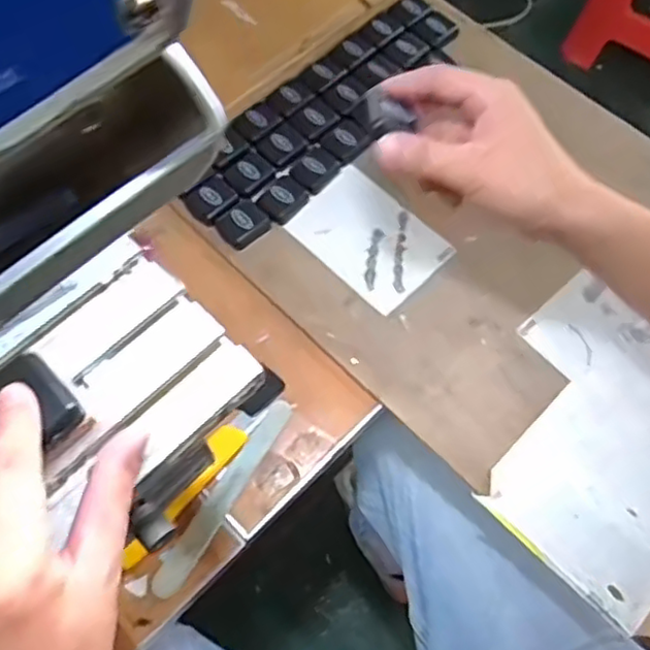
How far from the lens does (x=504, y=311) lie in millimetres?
606

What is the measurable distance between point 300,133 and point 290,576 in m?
0.76

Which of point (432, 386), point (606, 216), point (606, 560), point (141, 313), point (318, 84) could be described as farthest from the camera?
point (318, 84)

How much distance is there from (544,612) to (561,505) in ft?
0.36

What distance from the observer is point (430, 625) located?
61.8 cm

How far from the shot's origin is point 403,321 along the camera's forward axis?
600 mm

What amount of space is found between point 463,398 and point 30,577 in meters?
0.40

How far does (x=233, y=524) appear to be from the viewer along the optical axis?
1.736 feet

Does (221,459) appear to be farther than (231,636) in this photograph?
No

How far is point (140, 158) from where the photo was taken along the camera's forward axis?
0.16 m

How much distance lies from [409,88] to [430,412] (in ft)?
0.86

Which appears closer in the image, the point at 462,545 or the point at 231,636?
the point at 462,545

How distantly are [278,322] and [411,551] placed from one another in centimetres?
25.9

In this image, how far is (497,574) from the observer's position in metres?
0.59

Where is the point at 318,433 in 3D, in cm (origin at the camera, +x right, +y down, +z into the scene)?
(-0.6, 9.1, 56.1)

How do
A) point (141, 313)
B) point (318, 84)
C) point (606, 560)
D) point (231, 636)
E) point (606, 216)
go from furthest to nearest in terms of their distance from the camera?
point (231, 636), point (318, 84), point (606, 560), point (606, 216), point (141, 313)

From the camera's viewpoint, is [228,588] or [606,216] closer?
[606,216]

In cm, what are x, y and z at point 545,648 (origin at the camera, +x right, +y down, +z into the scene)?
(18.5, 27.1, 56.2)

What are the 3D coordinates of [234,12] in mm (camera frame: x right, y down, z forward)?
(-104, -360, 772)

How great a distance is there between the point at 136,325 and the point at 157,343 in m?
0.02

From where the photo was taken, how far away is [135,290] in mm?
372

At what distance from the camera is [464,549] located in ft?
2.00

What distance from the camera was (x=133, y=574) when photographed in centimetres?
51.3
